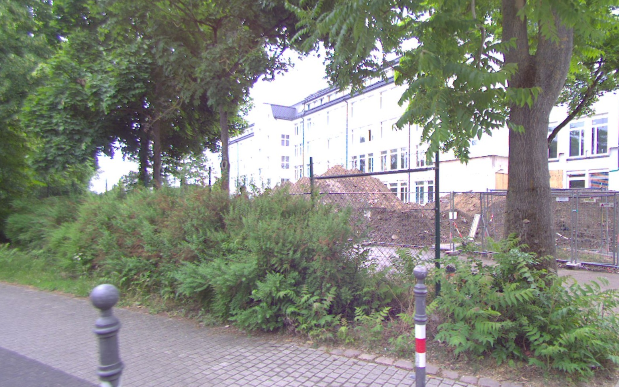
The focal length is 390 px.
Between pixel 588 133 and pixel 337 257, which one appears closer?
pixel 337 257

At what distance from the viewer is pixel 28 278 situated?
7.65 meters

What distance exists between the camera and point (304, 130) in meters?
69.7

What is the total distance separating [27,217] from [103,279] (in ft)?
21.9

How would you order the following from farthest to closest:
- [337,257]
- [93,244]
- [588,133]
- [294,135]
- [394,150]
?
[294,135] > [394,150] > [588,133] > [93,244] > [337,257]

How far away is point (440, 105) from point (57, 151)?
900cm

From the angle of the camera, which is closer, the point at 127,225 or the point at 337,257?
the point at 337,257

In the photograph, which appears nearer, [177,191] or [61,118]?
[177,191]

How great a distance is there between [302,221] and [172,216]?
6.98ft

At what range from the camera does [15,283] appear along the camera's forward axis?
25.1 ft

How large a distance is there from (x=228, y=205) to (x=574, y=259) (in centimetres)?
928

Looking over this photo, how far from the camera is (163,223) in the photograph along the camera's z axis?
588cm

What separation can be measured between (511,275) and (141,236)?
486 cm

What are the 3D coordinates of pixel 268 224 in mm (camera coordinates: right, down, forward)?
(-509, 385, 4964)

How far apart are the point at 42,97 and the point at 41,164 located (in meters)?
1.50

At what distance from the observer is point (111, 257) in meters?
6.33

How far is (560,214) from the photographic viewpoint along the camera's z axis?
1412cm

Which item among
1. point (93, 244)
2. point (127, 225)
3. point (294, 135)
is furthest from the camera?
point (294, 135)

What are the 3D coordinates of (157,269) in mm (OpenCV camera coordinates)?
(-2413, 1176, 6431)

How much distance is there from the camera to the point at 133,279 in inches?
250

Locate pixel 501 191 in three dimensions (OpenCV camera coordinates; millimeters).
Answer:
(2140, -25, 4219)

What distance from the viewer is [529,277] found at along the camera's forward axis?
3.53 metres

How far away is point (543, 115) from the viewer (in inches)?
168
